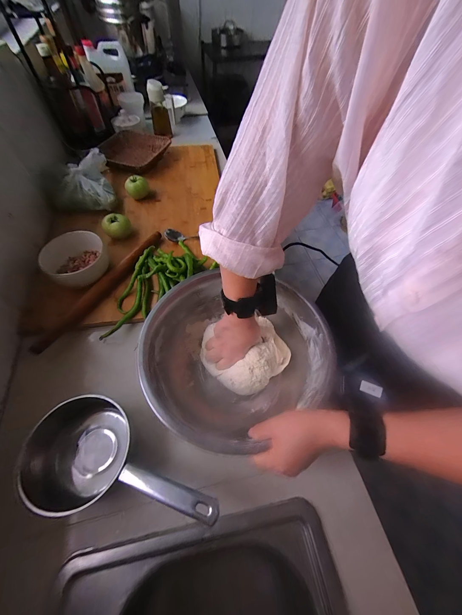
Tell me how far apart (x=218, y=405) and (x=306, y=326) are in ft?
0.736

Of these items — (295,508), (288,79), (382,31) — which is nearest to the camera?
(382,31)

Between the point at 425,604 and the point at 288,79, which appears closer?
the point at 288,79

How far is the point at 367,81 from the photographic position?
152 millimetres

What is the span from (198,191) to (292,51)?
69.6cm

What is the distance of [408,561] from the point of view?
0.979 metres

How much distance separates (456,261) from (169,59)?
71.91 inches

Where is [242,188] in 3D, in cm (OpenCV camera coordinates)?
(1.1, -11.8, 23.9)

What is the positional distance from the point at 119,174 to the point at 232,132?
1.297 metres

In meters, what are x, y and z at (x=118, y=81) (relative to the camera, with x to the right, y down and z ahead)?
(-0.490, -0.987, 1.051)

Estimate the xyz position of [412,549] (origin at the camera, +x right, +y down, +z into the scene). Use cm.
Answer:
(76.0, 101.0, 100.5)

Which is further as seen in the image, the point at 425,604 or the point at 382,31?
the point at 425,604

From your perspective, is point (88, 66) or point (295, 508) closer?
point (295, 508)

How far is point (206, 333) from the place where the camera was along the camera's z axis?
0.511 metres

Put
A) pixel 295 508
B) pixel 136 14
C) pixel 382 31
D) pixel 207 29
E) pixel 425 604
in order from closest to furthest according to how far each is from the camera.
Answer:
pixel 382 31 < pixel 295 508 < pixel 425 604 < pixel 136 14 < pixel 207 29

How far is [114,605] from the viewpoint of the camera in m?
0.314

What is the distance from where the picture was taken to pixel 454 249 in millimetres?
132

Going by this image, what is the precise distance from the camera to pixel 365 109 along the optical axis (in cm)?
16.6

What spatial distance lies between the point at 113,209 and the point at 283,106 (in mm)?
687

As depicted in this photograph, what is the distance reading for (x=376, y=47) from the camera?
139 millimetres

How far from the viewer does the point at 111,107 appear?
1.035m

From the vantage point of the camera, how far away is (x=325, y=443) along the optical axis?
29.2 cm
